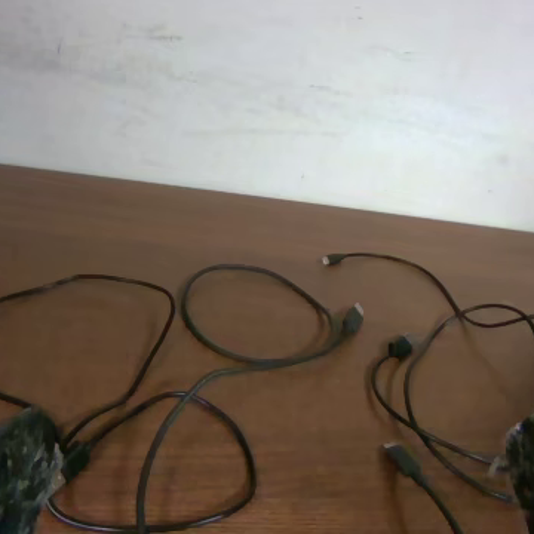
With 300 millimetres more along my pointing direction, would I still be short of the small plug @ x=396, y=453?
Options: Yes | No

No

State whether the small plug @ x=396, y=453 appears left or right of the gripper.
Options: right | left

right

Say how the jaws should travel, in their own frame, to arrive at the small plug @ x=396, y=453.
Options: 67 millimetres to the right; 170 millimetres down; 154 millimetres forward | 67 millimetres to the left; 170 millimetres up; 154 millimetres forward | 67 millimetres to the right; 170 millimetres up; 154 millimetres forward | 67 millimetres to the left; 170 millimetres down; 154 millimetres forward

67 millimetres to the right; 170 millimetres down; 154 millimetres forward

